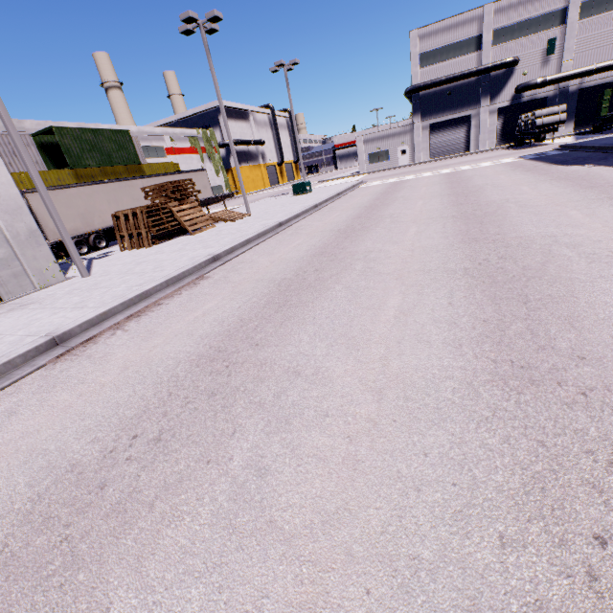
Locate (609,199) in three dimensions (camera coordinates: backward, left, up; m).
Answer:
(-8.02, -7.94, 2.80)

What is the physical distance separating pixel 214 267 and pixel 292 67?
24.8 m

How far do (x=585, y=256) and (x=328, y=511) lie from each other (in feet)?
19.4

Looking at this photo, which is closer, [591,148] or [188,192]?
[188,192]

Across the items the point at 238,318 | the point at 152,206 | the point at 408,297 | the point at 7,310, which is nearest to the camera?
the point at 408,297

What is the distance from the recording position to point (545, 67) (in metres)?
35.3

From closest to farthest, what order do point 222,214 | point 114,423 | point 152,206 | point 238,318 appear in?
point 114,423
point 238,318
point 152,206
point 222,214

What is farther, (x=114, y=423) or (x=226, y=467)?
(x=114, y=423)

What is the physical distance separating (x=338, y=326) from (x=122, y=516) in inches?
126

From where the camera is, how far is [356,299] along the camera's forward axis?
532cm

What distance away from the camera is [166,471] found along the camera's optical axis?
2.72m

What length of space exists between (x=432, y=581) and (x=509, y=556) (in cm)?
46

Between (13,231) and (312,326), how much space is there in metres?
11.4

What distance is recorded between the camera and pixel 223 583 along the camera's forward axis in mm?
1872

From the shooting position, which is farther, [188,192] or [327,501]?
[188,192]

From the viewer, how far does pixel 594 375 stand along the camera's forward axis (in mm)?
2795

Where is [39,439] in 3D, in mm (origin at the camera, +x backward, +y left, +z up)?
(-3475, 3024, -1504)

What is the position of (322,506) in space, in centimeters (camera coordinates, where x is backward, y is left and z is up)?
(-219, -11, -143)

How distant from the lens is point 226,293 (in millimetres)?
6945

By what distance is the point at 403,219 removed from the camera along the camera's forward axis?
10.6 meters

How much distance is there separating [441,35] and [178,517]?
171 feet

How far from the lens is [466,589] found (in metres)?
1.64

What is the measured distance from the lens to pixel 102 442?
10.6 feet
